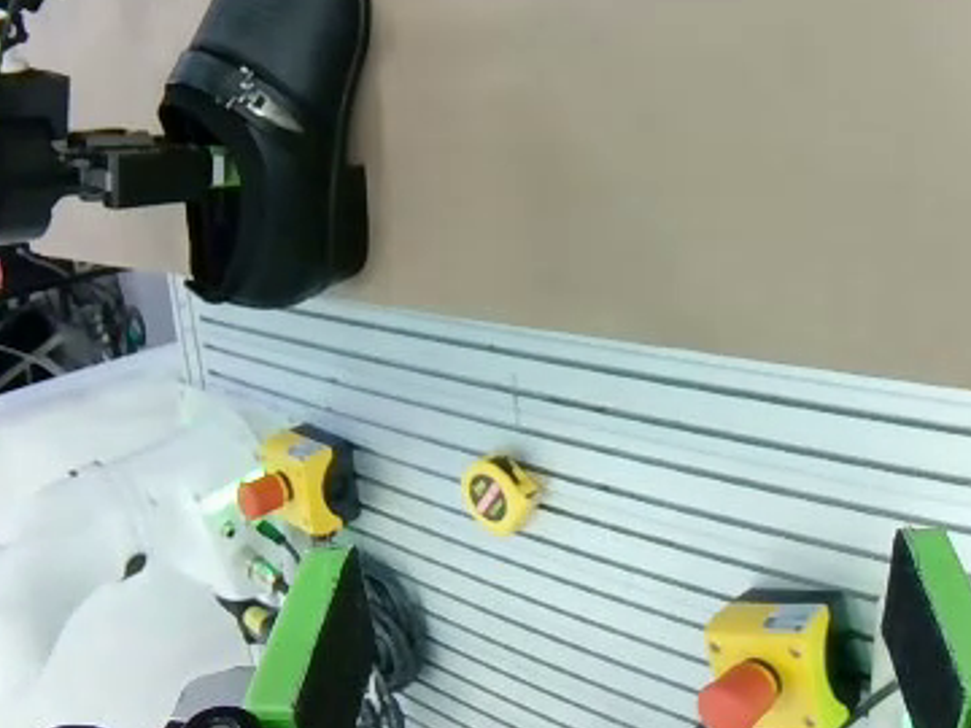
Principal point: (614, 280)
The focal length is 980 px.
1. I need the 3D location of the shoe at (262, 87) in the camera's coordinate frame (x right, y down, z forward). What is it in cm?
[-18.5, -10.0, 49.0]
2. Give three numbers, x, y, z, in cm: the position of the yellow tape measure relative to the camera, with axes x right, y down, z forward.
[-8.4, 16.4, 72.6]
